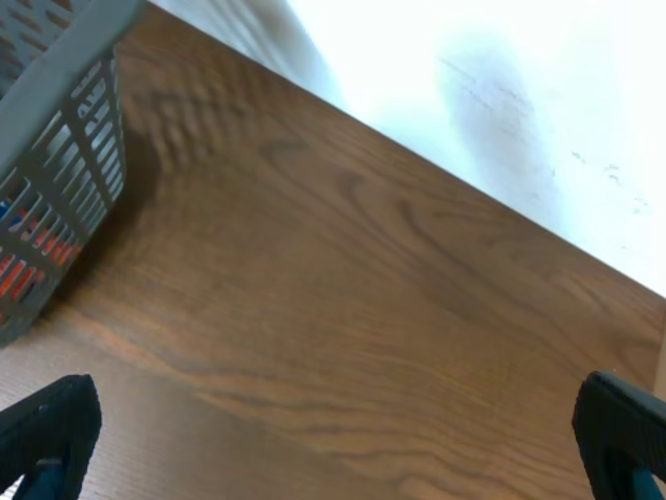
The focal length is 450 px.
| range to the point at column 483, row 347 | 51.0 centimeters. |
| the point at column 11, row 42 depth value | 38.8 centimeters. |
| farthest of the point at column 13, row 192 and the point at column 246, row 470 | The point at column 246, row 470. |
